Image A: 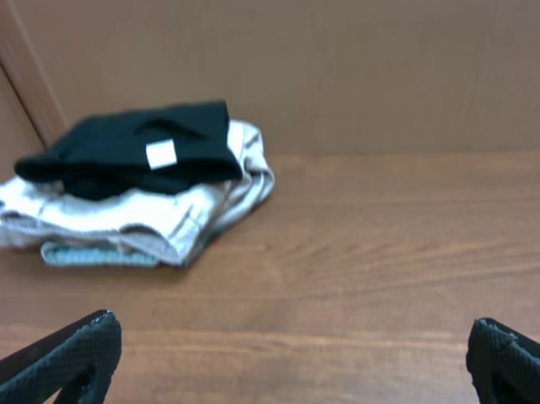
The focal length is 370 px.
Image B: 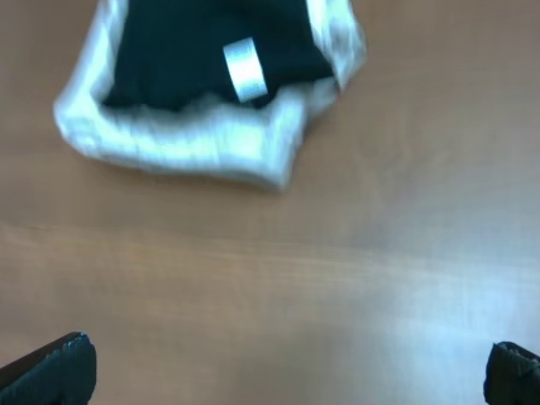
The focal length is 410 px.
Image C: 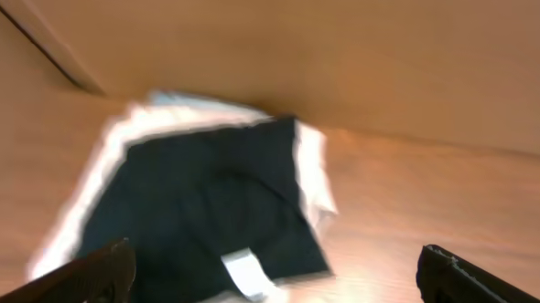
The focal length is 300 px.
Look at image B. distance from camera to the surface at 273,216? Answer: Estimated at 41.0 centimeters.
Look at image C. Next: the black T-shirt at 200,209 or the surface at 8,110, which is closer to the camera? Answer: the black T-shirt at 200,209
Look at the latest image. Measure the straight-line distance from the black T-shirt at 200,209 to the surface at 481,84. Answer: It comes to 34.4 centimeters.
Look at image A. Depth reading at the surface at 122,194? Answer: Somewhere near 36.8 centimeters.
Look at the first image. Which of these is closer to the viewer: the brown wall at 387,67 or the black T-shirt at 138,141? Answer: The black T-shirt, it seems.
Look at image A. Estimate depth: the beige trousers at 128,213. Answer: It's roughly 34.9 centimeters from the lens.
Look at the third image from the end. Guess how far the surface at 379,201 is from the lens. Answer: That's 46.7 centimeters.
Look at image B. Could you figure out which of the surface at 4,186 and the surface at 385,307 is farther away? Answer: The surface at 4,186, it's more distant.
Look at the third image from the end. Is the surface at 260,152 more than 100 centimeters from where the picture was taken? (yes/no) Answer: no
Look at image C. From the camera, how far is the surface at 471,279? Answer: Depth: 6.9 centimeters.
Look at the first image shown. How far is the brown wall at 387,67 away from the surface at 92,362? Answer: Looks like 53.2 centimeters.
